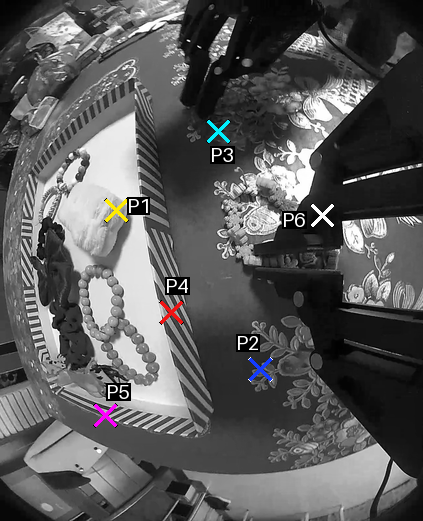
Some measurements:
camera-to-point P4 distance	12 cm
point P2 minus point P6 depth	6 cm
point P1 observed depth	14 cm
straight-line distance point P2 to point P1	16 cm
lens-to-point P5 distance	13 cm
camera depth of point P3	14 cm
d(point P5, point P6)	23 cm
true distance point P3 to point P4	14 cm
